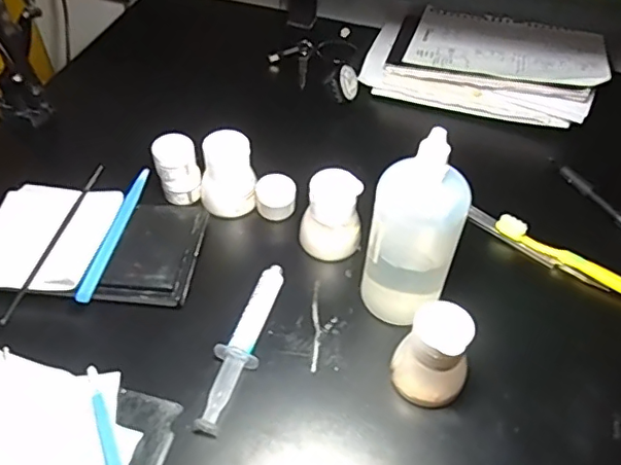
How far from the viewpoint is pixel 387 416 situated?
1.268ft

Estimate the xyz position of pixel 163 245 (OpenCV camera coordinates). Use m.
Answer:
(-0.114, 0.010, 0.452)

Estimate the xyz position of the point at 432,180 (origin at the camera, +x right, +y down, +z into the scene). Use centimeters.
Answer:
(7.5, -3.2, 35.5)

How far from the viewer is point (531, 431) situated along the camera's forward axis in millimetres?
379

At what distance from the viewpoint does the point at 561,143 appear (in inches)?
22.63

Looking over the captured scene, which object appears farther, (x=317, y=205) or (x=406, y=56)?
(x=406, y=56)

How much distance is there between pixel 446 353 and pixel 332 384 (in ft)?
0.297

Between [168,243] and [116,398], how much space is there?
0.409 ft

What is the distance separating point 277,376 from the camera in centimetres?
40.5

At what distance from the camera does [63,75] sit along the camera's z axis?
653 mm

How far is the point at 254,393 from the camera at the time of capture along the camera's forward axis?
1.300ft

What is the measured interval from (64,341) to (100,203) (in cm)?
12.9

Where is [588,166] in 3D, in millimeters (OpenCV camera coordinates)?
(273, -65, 559)

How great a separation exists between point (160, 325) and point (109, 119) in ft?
1.007

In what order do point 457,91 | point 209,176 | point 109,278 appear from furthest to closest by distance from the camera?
point 457,91 → point 209,176 → point 109,278

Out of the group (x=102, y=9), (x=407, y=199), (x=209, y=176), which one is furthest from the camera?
(x=102, y=9)

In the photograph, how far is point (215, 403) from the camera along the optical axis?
379 millimetres

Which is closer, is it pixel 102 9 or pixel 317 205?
pixel 317 205

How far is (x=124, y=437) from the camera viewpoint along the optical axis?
1.199 ft

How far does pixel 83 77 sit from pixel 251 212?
29.8 centimetres

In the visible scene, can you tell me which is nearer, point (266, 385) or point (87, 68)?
point (266, 385)

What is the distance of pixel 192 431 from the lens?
0.376 m

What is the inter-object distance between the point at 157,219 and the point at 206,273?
0.061 metres
